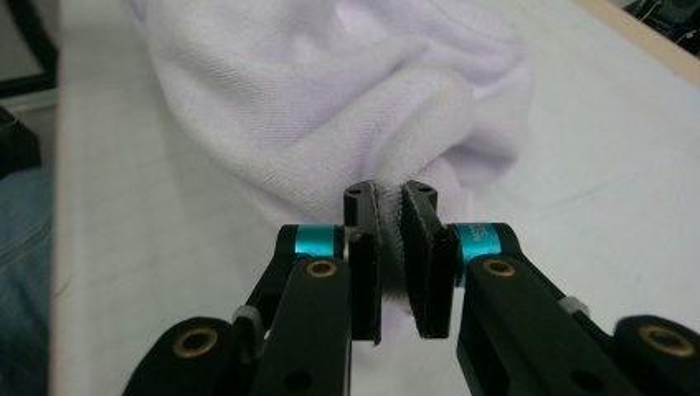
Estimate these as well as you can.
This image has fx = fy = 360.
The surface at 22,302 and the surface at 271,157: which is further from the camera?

the surface at 22,302

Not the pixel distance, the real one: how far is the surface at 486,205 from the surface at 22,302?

0.378 metres

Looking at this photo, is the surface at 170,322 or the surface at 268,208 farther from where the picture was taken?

the surface at 170,322

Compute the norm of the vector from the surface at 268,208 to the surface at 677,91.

0.367 metres

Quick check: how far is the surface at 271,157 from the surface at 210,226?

0.099 metres

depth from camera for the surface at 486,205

0.237 metres

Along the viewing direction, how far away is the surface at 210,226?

0.225 metres

